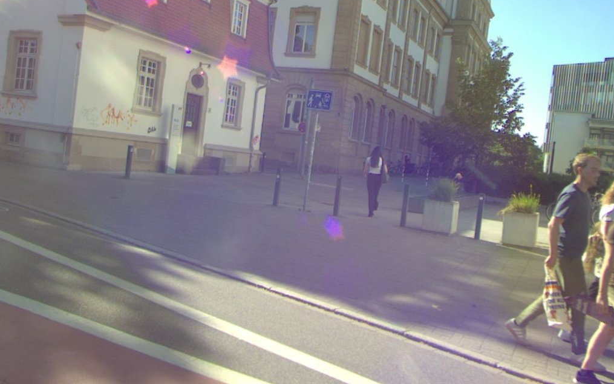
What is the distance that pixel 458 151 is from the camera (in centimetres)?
2767

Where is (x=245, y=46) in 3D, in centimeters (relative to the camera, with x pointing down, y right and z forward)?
(-588, -261, 2474)

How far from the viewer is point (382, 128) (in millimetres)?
45222

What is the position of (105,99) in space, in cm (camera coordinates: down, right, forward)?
(-268, -610, 1744)

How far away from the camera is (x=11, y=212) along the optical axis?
10.1 meters

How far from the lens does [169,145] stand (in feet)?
65.3

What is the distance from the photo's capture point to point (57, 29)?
659 inches

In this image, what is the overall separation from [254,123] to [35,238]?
1821 centimetres

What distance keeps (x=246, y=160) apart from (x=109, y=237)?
16619 mm

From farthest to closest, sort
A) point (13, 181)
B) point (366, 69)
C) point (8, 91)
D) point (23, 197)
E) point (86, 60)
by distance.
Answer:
1. point (366, 69)
2. point (8, 91)
3. point (86, 60)
4. point (13, 181)
5. point (23, 197)

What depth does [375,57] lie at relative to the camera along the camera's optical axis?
40889 millimetres

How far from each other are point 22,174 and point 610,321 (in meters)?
14.0

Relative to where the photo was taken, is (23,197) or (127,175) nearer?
(23,197)

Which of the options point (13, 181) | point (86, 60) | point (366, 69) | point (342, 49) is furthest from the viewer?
point (366, 69)

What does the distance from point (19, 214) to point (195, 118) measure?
12770 millimetres

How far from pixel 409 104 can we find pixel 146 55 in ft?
112

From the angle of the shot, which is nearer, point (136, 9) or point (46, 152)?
point (46, 152)

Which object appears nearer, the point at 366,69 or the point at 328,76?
the point at 328,76

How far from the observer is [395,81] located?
155ft

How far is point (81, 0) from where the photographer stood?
15.7 metres

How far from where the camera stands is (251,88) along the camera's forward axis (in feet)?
83.3

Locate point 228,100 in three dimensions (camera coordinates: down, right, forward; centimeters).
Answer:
(-359, -322, 2387)

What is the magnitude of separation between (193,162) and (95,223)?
1117cm
